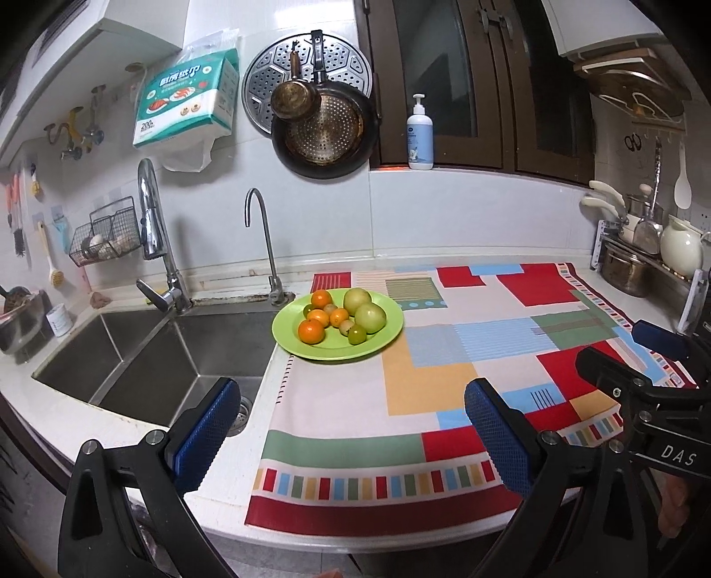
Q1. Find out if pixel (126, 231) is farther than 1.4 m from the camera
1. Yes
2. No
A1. 2

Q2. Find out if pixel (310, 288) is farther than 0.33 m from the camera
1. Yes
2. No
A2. 1

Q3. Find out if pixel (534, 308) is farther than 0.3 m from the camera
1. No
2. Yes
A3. 2

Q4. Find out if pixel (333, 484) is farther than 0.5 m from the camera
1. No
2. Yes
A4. 1

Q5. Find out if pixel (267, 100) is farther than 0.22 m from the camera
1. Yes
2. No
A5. 1

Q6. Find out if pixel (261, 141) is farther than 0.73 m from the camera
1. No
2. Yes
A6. 1

